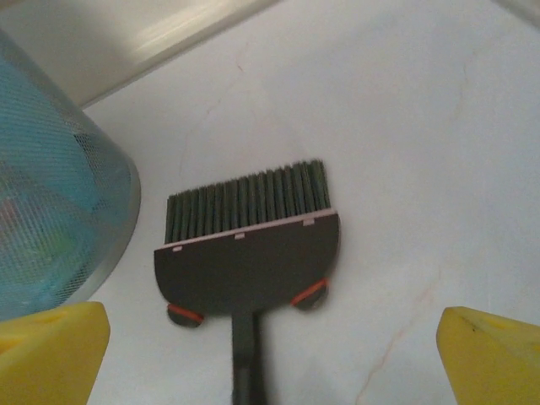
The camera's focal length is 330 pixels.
Determine whether the paper scraps at [38, 232] is positioned to the right of the gripper in the frame. Write 1 for yes and 0 for no. -> 0
Which way, and how far, should the hand shift sideways to be centered on the brush at [249, 261]? -> 1.7 centimeters left.
After a 10 centimeters push forward along its pointing axis, is the end effector still shy of the brush at [249, 261]? Write 1 for yes and 0 for no. -> 1
